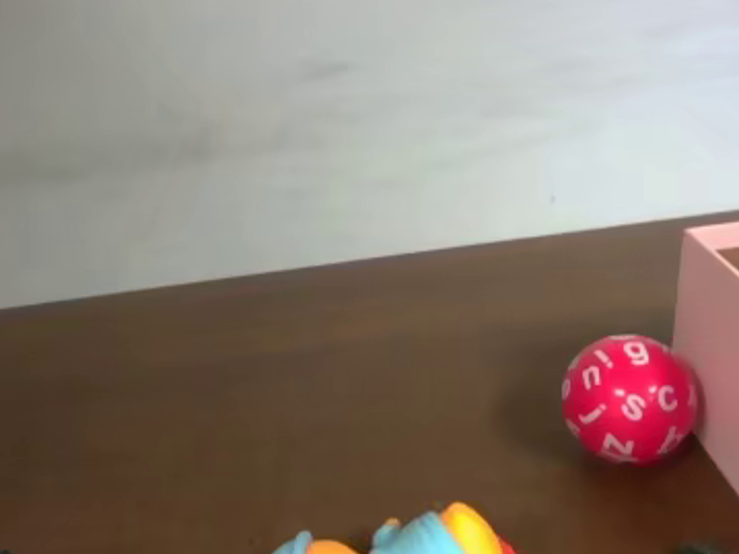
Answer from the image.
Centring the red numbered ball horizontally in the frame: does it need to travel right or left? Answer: Left
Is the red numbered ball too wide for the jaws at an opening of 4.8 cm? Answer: Yes
